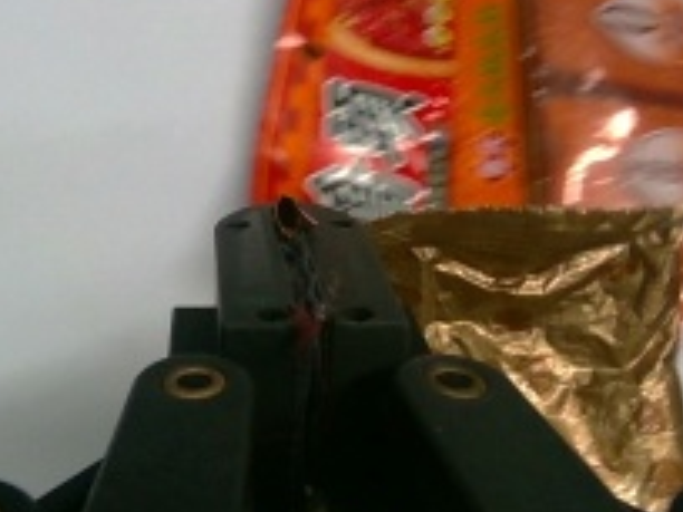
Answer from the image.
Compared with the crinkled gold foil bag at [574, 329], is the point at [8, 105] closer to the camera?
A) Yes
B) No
B
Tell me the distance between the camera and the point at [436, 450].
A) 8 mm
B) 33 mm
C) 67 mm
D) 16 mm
C
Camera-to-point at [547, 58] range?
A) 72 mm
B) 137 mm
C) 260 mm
C
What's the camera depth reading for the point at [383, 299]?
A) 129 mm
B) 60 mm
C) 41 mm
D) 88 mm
D
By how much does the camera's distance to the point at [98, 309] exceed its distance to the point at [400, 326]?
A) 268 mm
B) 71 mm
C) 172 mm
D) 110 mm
D
